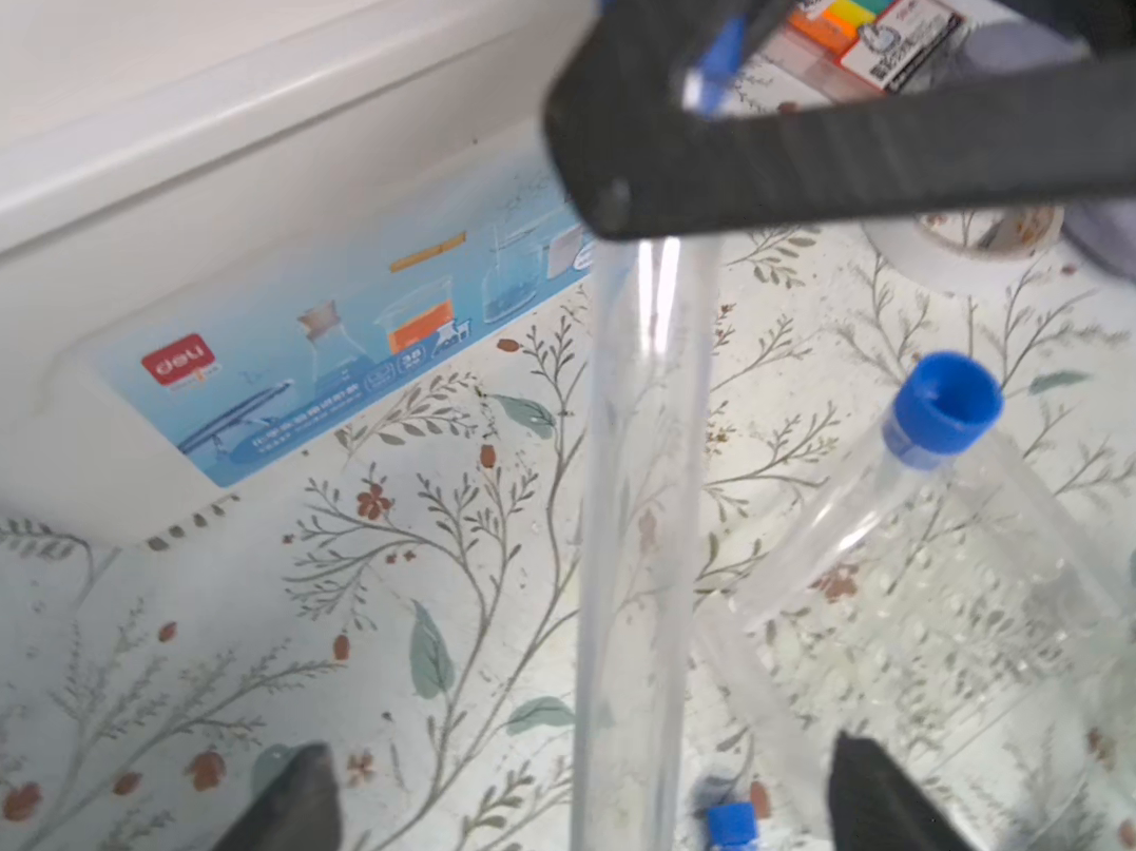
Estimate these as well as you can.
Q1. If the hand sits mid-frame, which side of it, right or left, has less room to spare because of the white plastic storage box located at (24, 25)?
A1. left

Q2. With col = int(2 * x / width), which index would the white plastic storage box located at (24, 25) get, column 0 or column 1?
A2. column 0

